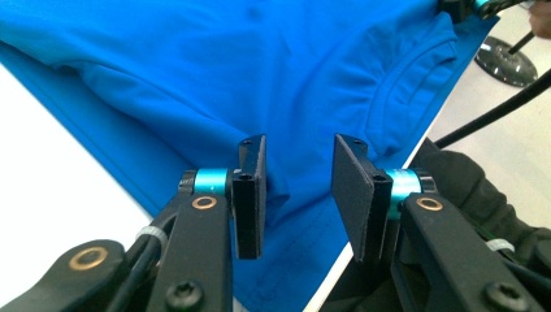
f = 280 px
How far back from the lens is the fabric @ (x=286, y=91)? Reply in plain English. From the look of it, the fabric @ (x=286, y=91) is 168 mm from the camera.
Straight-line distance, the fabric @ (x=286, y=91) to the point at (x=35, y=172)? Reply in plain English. Straight-line distance, the fabric @ (x=286, y=91) to the point at (x=35, y=172): 128 mm.
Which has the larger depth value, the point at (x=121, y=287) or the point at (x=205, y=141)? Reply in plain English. Measured from the camera, the farther of the point at (x=121, y=287) and the point at (x=205, y=141) is the point at (x=205, y=141).
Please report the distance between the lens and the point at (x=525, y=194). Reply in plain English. The distance between the lens and the point at (x=525, y=194) is 1088 mm.
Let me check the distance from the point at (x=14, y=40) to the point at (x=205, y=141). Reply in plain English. The segment joining the point at (x=14, y=40) and the point at (x=205, y=141) has a length of 103 mm.
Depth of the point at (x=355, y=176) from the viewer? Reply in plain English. The point at (x=355, y=176) appears at a camera distance of 85 mm.
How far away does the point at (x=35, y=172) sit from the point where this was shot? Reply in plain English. The scene depth at the point at (x=35, y=172) is 121 mm.
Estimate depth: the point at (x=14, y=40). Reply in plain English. From the look of it, the point at (x=14, y=40) is 132 mm from the camera.
